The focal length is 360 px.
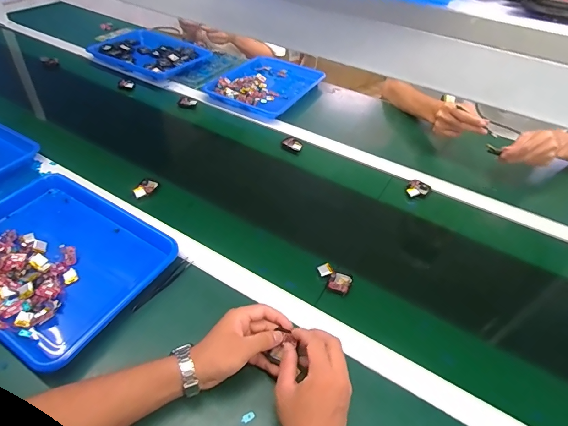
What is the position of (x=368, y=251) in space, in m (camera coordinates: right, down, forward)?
(0.271, 0.123, 1.170)

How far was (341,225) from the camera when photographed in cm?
112.9

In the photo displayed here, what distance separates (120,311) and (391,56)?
44.9 centimetres

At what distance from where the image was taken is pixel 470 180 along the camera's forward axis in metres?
0.870

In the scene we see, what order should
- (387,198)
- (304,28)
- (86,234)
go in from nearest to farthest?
1. (304,28)
2. (86,234)
3. (387,198)

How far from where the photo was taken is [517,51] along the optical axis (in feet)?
0.817

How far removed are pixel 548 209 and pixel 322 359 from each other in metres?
0.729

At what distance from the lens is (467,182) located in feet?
2.847

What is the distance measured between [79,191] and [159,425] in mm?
445

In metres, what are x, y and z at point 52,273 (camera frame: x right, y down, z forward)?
(-0.342, 0.089, 0.508)

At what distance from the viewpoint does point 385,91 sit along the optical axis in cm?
101.4

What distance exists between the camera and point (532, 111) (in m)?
0.264

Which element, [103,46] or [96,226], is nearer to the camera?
[96,226]

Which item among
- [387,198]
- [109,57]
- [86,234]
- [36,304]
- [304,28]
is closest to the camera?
[304,28]

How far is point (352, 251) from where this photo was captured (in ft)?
3.853

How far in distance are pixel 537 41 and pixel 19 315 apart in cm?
62.2

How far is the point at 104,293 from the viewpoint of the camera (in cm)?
52.3

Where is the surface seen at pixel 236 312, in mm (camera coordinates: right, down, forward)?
(-61, 125, 449)

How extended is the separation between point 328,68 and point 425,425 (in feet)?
7.160

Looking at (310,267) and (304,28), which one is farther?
(310,267)

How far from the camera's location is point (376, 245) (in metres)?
1.161

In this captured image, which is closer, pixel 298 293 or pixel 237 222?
pixel 298 293

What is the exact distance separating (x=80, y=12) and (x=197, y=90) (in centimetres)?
94.0
